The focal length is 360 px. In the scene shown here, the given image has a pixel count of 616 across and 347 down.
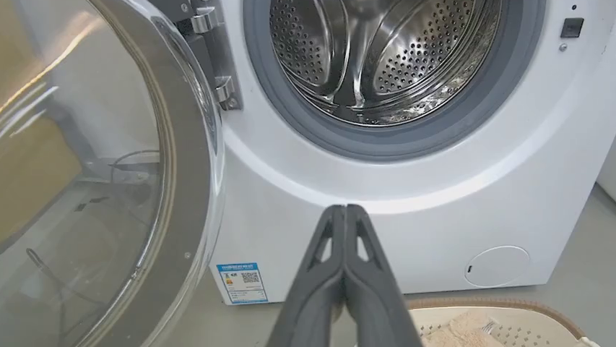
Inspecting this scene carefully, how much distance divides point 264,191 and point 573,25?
0.44m

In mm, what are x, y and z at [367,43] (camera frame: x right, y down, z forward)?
(128, -279, 762)

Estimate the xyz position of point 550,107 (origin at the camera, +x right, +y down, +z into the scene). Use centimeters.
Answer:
(31.6, -8.8, 42.7)

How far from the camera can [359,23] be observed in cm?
74.2

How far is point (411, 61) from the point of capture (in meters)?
0.75

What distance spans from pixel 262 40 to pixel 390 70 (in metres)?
0.44

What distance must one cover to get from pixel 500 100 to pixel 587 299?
465 millimetres

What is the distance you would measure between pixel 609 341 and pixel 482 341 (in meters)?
0.30

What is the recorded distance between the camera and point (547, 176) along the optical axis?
0.46 m

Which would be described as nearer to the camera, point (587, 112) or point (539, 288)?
point (587, 112)

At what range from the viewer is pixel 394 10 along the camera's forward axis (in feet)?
2.38

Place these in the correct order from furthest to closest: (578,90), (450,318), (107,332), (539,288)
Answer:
1. (539,288)
2. (450,318)
3. (578,90)
4. (107,332)

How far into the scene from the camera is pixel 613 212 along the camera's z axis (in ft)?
2.48

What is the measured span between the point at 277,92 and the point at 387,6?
419 millimetres

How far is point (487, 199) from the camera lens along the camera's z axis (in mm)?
491

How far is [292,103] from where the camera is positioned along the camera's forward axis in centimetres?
45.5

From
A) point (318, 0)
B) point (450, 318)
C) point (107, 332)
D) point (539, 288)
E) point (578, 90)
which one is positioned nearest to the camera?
point (107, 332)

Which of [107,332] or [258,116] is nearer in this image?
[107,332]

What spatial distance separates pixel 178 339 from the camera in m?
0.65

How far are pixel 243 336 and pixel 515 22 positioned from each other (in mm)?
643

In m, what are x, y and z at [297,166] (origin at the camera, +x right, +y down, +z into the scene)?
(-0.015, -0.009, 0.504)

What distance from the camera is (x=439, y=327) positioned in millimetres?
470

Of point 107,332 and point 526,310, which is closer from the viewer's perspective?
point 107,332
